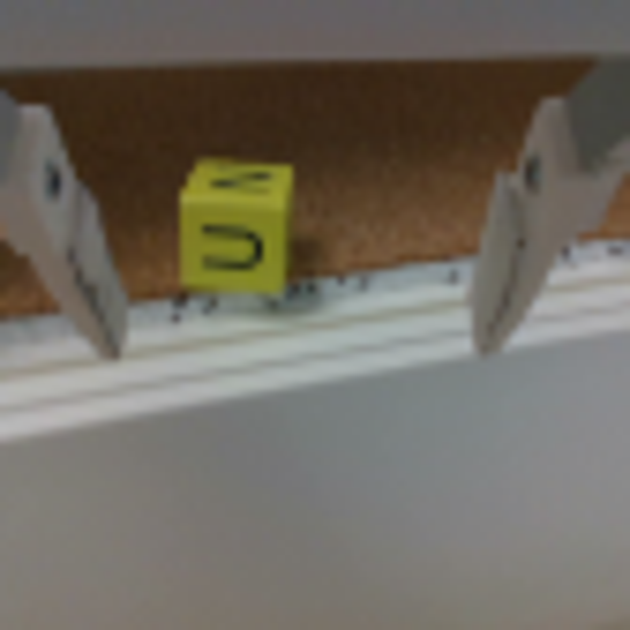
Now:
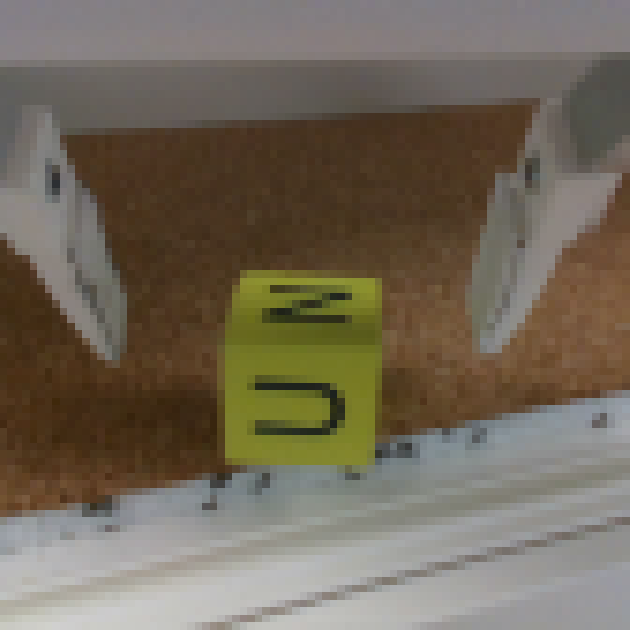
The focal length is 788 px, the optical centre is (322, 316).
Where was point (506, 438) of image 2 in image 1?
[384, 286]
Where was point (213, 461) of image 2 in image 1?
[175, 288]
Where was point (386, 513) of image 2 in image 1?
[293, 327]
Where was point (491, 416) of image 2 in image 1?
[371, 267]
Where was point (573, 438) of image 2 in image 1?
[432, 288]
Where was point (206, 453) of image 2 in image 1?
[170, 283]
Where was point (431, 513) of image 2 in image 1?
[324, 328]
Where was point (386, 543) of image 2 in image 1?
[291, 343]
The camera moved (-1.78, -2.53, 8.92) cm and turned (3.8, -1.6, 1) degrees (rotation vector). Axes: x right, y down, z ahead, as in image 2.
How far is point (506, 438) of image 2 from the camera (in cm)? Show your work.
Match in image 1: (384, 286)
Lens distortion: small
Corrected for the turn = (384, 286) rotated by (-3.8, 1.6, -1) degrees = (406, 337)
Shift in y = 337 - 438 = -101 px
Pixels from centre = 337 - 316 = 21 px
Depth = (focal length · move down - pixels from centre · move ahead) / shift = (788 · (-2.53) - 21 · 8.92) / (-101) = (-1993.64 - 187.32) / (-101) = -2180.96 / (-101) = 21.6 cm
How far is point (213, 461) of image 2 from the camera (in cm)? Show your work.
Match in image 1: (175, 288)
Lens distortion: small
Corrected for the turn = (175, 288) rotated by (-3.8, 1.6, -1) degrees = (198, 343)
Shift in y = 343 - 461 = -118 px
Pixels from centre = 343 - 316 = 27 px
Depth = (focal length · move down - pixels from centre · move ahead) / shift = (788 · (-2.53) - 27 · 8.92) / (-118) = (-1993.64 - 240.84) / (-118) = -2234.48 / (-118) = 18.9 cm
